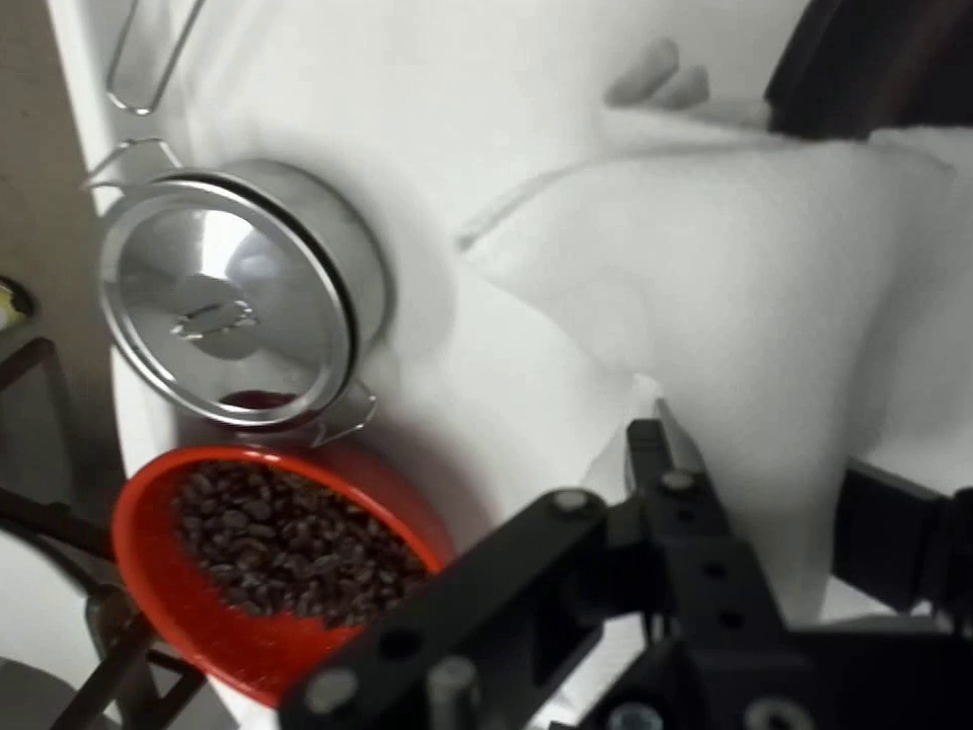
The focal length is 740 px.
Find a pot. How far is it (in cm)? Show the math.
Location: (243, 277)
Endpoints: (99, 277), (384, 308)
Size in the image = sqrt((384 - 99)**2 + (308 - 277)**2) = 287 px
Actual size ~ 10.3 cm
Distance from the camera = focal length * actual size / size in the image = 740 * 10.3 / 287 = 26.6 cm
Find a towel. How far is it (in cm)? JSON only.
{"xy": [765, 270], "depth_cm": 12.8}
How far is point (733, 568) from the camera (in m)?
0.096
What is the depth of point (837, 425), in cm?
13.4
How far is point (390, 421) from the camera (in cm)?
33.6
